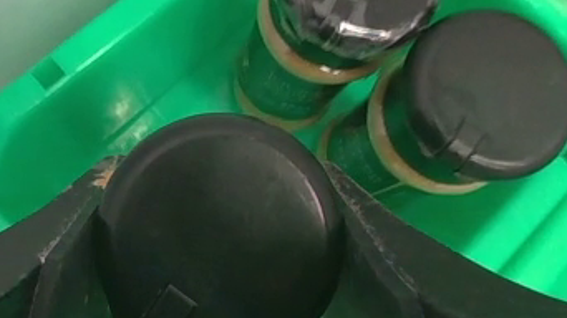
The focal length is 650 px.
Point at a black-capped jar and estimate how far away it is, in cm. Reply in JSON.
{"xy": [476, 110], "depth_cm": 14.5}
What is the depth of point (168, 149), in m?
0.113
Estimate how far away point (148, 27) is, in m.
0.180
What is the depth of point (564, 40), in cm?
18.7
